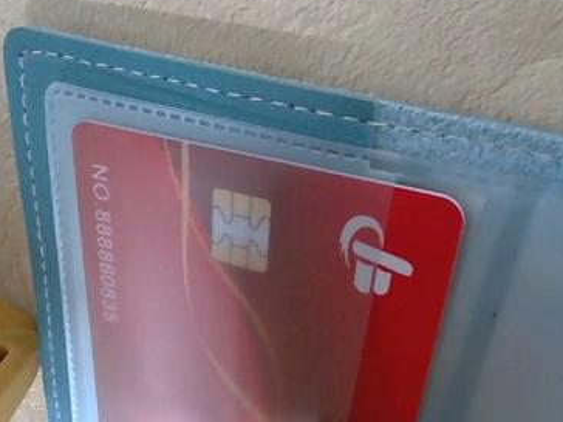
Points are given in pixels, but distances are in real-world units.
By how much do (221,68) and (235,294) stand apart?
0.105 ft

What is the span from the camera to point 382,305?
0.08 metres

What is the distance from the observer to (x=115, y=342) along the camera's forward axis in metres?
0.10

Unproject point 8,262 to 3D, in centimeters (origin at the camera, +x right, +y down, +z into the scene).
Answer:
(-5.4, 1.0, 11.9)

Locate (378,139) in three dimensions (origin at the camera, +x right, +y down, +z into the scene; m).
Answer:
(0.012, -0.009, 0.075)

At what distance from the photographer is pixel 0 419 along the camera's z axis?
10.5cm

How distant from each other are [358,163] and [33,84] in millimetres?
52

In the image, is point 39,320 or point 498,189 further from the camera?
point 39,320

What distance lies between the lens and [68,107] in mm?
91

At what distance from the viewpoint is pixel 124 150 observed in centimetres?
8.9

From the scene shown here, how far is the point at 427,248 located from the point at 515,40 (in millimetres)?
25

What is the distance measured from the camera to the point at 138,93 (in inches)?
3.38

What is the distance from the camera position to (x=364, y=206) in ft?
0.25

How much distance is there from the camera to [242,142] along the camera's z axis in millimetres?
81

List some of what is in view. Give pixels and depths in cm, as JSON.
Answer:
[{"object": "red credit card", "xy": [286, 296], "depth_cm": 8.6}, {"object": "teal-blue card holder", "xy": [31, 156], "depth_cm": 9.7}]

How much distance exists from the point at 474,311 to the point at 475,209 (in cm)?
1.4

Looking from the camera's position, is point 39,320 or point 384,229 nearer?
point 384,229
